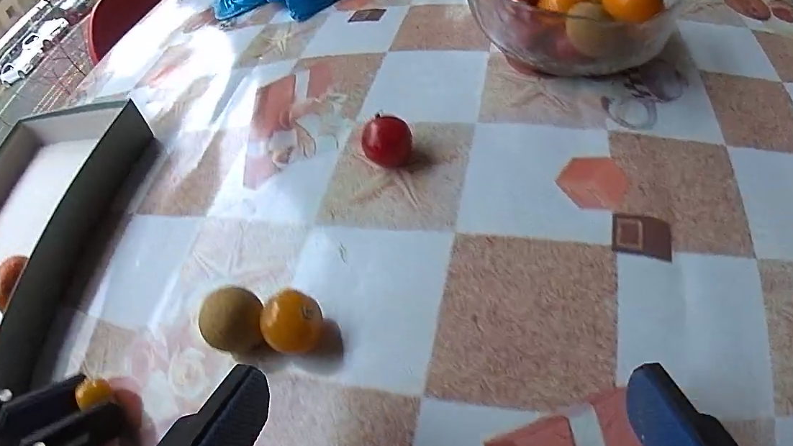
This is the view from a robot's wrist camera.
width of the red tomato located at (386,138) in metres? Answer in JSON.

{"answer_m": 0.022}

Checking: how far is the tan fruit located at (231,311) from my camera right now in metres? Answer in JSON.

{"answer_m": 0.143}

How far is the red tomato located at (386,138) from where the picture was taken in metres? Answer in JSON.

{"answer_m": 0.186}

How far would I have to move to get from the small orange fruit located at (291,317) to the red tomato located at (386,138) in a straight line in metres? Answer in JSON.

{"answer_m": 0.087}

